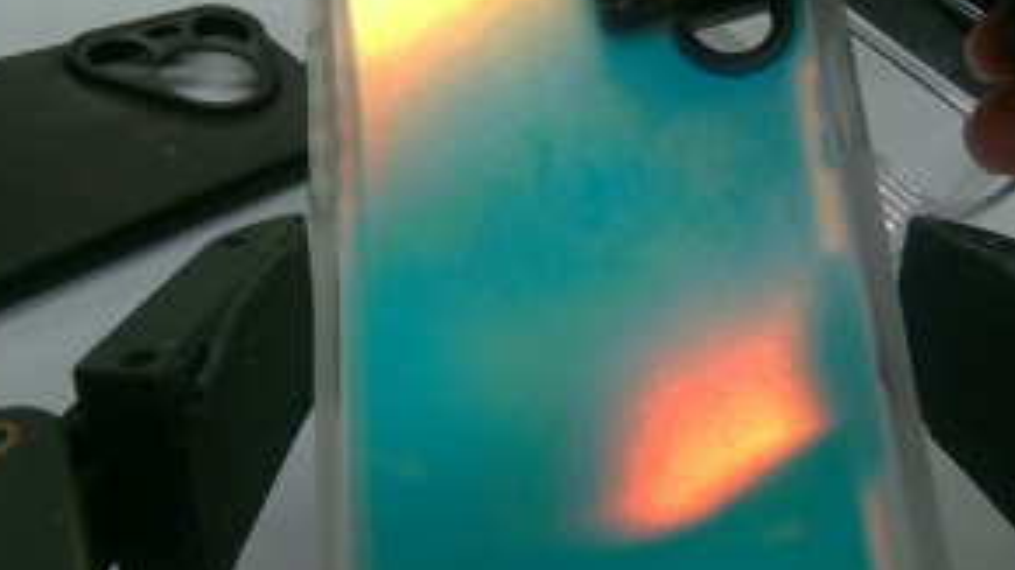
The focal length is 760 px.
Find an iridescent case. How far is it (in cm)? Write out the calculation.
Pixel: (624, 463)
Edges: (317, 268), (884, 250)
Apparent size = sqrt((884 - 317)^2 + (268 - 250)^2) = 567 px
True size: about 6.5 cm
Distance = focal length * true size / apparent size = 760 * 6.5 / 567 = 8.7 cm
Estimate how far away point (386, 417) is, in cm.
8.1
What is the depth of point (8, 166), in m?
0.186
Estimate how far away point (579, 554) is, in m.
0.077
